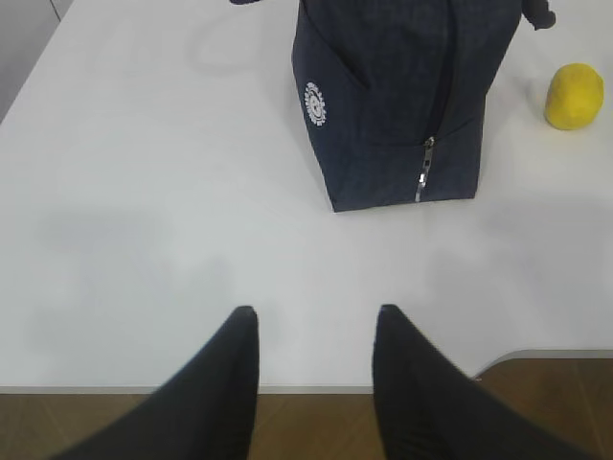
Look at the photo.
<question>Order the point at (457, 413) and the point at (519, 337) by distance to the camera: which is closest?</question>
<answer>The point at (457, 413)</answer>
<question>Order the point at (487, 181) and the point at (110, 401) by distance to the camera: which is closest?</question>
<answer>The point at (110, 401)</answer>
<question>Order the point at (419, 341) and the point at (232, 181) by distance to the camera: which is closest?</question>
<answer>The point at (419, 341)</answer>
<question>Give the depth of the point at (253, 173) relative to the camera.</question>
<answer>Approx. 0.479 m</answer>
<question>Find the distance between the point at (419, 341) and the point at (487, 181).</question>
<answer>Approx. 0.401 m</answer>
<question>Based on this photo, what's the distance between the point at (232, 181) and the point at (457, 413)?</question>
<answer>Approx. 0.418 m</answer>
<question>How far is the point at (110, 401) from the point at (519, 337)?</question>
<answer>Approx. 0.316 m</answer>
